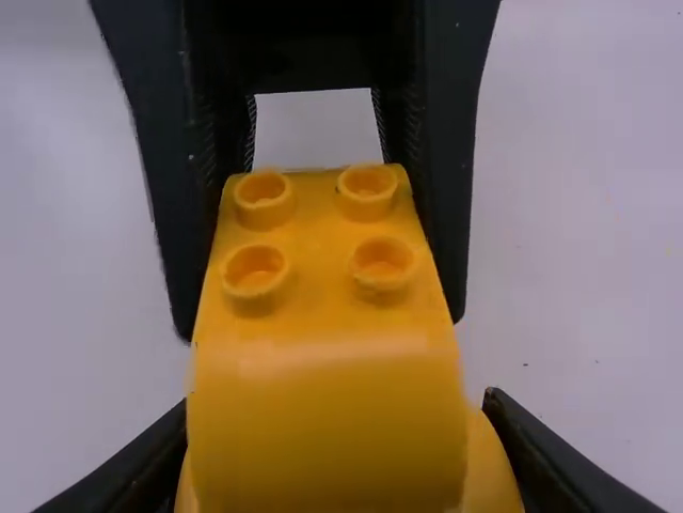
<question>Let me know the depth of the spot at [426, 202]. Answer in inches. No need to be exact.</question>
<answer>3 inches</answer>
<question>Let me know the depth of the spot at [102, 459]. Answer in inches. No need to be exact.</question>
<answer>4 inches</answer>
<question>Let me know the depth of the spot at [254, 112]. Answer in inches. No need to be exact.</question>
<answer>5 inches</answer>
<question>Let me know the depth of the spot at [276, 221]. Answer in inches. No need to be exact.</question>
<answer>3 inches</answer>
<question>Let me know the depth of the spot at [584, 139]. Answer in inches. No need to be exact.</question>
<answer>8 inches</answer>
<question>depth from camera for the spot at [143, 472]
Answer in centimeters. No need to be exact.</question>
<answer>6 centimeters</answer>
